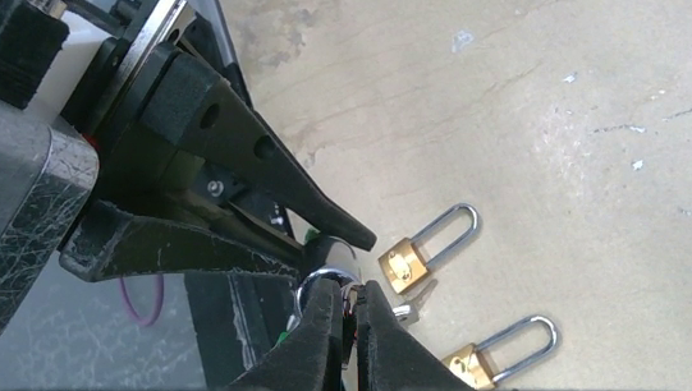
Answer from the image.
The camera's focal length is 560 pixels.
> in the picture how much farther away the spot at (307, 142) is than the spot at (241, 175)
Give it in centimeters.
27.7 cm.
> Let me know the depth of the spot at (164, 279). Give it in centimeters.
48.8 cm.
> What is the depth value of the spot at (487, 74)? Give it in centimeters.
38.3 cm.
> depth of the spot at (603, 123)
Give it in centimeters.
33.3 cm.
